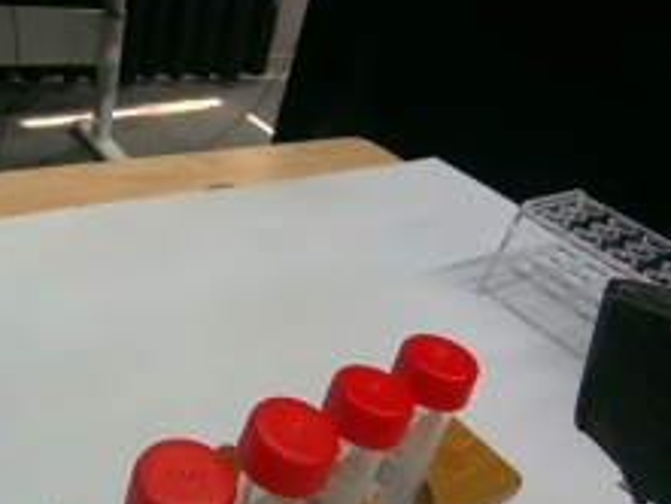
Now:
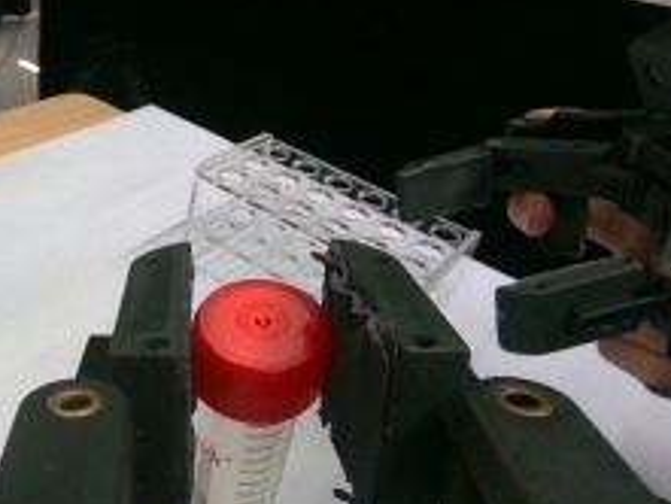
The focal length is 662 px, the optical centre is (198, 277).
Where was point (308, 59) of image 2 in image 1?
[561, 147]
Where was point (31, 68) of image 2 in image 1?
[260, 123]
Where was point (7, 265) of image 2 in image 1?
[327, 261]
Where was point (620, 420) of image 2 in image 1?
out of view
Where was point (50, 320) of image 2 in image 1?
[368, 311]
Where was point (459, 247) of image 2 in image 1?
out of view
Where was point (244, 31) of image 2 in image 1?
[495, 113]
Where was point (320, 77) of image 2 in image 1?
[571, 167]
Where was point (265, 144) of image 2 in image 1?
[579, 199]
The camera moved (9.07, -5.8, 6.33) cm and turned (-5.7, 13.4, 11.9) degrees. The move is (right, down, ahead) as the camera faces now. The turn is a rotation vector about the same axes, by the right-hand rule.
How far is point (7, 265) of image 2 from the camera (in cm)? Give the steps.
In image 1: (327, 261)
Lens distortion: small
Without the rotation = (327, 261) rotated by (5.7, -13.4, -11.9) degrees = (159, 186)
Disparity in x = 159 - 7 = 152 px
Pixels from centre = 159 - 198 = -39 px
Depth = (focal length * move right - pixels from centre * move ahead) / disparity = (662 * 9.07 - (-39) * 6.33) / 152 = (6004.34 - (-246.87)) / 152 = 6251.21 / 152 = 41.1 cm
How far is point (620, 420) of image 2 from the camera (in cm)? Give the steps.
In image 1: out of view, so can't triangulate
Depth ~ 38.2 cm
